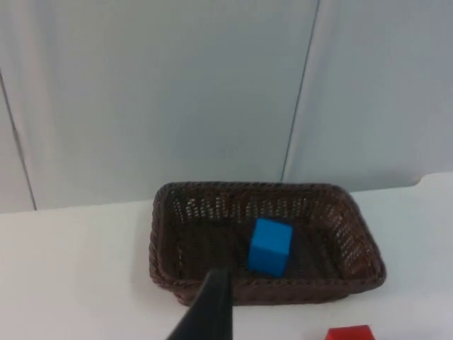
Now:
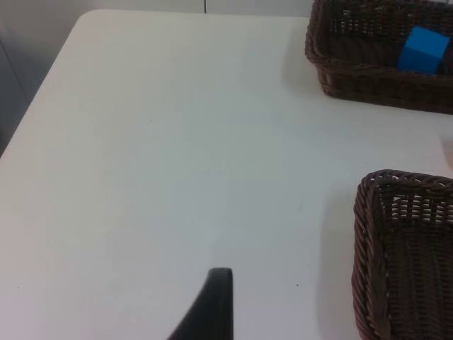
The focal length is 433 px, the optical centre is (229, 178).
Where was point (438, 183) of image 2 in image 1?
out of view
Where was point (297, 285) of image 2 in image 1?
out of view
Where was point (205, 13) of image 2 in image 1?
[36, 209]
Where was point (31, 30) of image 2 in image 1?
out of view
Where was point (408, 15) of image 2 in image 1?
[250, 198]
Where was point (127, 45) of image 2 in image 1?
out of view
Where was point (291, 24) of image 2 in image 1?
[136, 210]
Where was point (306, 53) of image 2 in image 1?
[151, 275]
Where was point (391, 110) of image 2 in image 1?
[252, 311]
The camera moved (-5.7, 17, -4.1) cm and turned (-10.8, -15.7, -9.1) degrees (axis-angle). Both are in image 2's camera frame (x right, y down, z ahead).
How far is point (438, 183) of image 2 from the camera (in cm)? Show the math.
Match in image 1: out of view, so can't triangulate
Estimated depth ≈ 42.9 cm
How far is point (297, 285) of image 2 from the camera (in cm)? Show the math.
Match in image 1: out of view, so can't triangulate
Estimated depth ≈ 42.4 cm
